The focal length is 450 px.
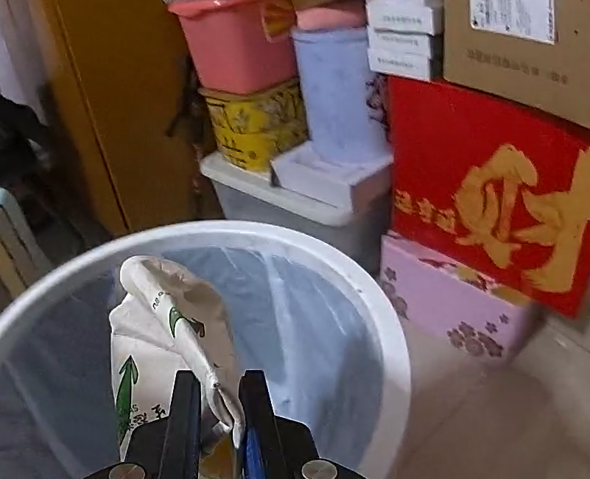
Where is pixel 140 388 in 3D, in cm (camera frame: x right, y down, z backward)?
(-4.8, 4.7, -13.1)

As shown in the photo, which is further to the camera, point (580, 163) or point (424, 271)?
point (424, 271)

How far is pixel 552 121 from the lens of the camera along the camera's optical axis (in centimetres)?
51.6

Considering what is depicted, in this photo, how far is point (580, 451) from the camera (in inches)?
24.36

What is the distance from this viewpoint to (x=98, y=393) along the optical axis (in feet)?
0.932

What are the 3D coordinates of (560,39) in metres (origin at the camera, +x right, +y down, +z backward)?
(0.325, -0.237, -0.433)

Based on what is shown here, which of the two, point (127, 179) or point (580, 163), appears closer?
point (580, 163)

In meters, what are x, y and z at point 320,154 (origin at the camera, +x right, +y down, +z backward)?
(0.052, -0.164, -0.872)

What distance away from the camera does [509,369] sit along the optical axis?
78.3 cm

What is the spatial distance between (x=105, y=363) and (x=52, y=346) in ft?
0.145

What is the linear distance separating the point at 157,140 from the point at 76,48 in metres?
0.282

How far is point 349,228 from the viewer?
2.646 ft

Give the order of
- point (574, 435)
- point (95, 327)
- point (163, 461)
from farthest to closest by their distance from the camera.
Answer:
1. point (574, 435)
2. point (95, 327)
3. point (163, 461)

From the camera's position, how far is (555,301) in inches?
25.26

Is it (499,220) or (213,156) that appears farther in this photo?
(213,156)

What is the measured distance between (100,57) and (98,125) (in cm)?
14.5

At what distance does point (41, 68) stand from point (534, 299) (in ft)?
3.703

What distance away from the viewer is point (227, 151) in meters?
0.989

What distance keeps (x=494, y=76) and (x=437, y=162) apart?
0.628 ft

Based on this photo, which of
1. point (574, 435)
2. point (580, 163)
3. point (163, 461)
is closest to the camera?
point (163, 461)

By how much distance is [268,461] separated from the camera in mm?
79

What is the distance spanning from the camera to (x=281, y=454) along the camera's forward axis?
0.081 meters

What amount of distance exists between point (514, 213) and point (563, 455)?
1.389ft
